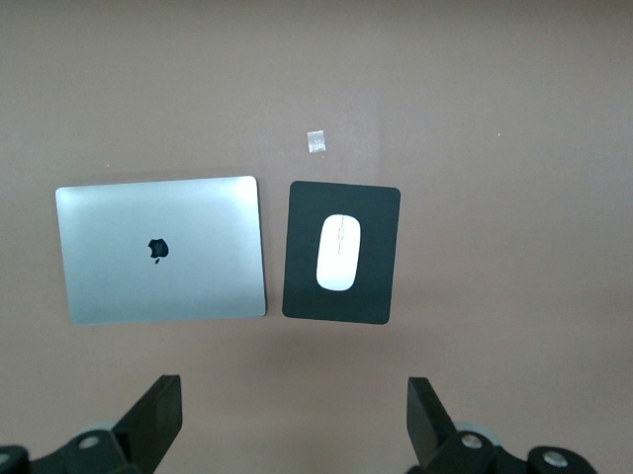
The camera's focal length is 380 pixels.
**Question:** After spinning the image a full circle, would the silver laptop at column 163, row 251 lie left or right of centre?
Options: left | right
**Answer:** left

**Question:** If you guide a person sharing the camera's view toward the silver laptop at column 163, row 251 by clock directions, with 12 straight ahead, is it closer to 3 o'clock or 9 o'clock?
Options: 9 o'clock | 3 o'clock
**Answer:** 9 o'clock

